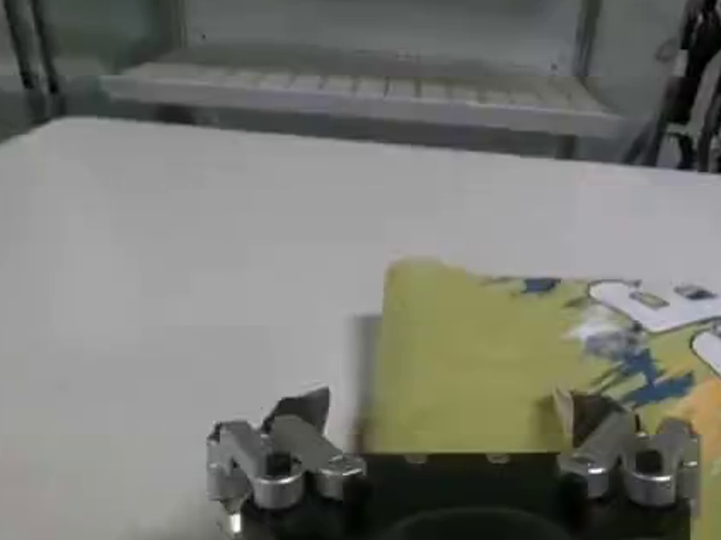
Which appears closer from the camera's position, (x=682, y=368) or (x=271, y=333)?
(x=682, y=368)

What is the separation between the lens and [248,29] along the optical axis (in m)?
1.264

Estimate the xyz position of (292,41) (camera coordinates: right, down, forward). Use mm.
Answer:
(-150, -511, 1269)

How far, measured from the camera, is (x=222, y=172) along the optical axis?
0.465 metres

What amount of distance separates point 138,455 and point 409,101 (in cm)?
82.6

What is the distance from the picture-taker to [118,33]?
1061 millimetres

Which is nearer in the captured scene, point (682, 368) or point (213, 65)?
point (682, 368)

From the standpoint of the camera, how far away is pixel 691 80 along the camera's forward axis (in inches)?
42.91

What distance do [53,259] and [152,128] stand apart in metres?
0.259

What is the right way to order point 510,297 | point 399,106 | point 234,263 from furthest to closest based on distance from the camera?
point 399,106
point 234,263
point 510,297

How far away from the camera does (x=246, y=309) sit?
0.299 metres

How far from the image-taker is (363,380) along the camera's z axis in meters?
0.252

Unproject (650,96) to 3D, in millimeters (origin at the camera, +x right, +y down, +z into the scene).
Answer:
(465, -280, 859)

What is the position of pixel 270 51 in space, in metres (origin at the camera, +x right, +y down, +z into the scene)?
(-0.190, -0.466, 1.215)

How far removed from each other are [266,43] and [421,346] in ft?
3.878

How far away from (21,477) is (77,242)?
0.600ft

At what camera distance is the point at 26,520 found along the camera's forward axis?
7.48 inches

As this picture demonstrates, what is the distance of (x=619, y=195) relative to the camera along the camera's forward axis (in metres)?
0.464

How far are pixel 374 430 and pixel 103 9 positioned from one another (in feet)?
3.401

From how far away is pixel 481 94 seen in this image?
40.52 inches

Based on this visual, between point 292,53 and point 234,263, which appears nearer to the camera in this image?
point 234,263

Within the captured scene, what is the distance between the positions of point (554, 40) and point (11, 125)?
1.261m

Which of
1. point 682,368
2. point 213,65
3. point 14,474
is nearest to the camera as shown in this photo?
point 14,474
